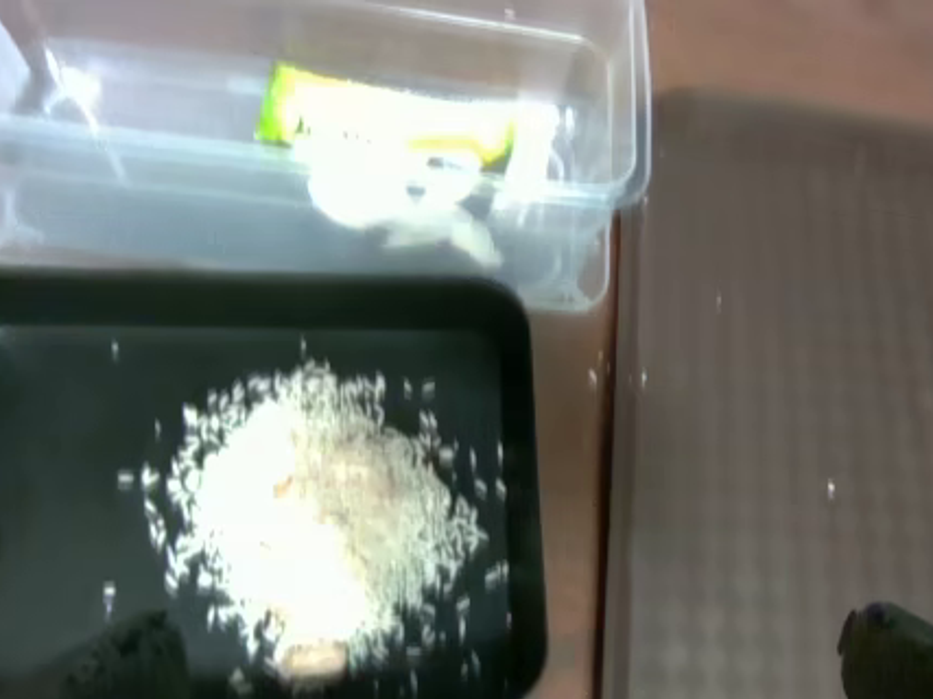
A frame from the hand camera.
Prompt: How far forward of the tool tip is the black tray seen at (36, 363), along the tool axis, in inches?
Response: Approx. 9.1 in

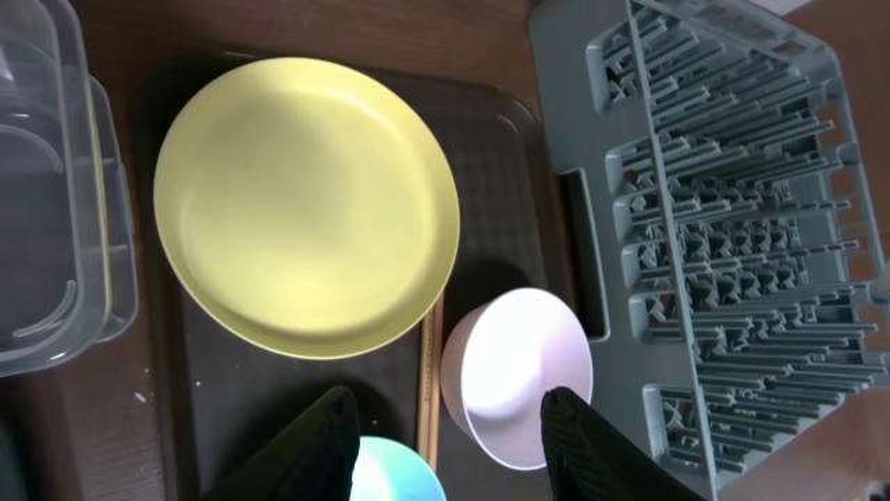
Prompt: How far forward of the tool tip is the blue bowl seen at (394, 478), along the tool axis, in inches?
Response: Approx. 4.5 in

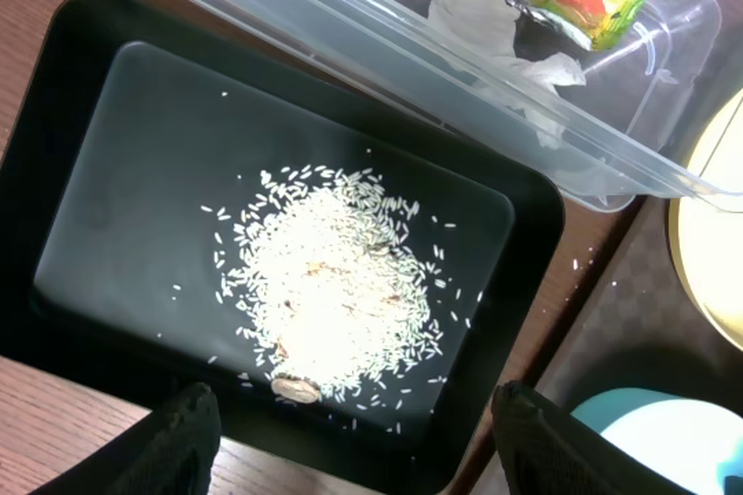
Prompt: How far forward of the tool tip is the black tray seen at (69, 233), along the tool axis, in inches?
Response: Approx. 6.4 in

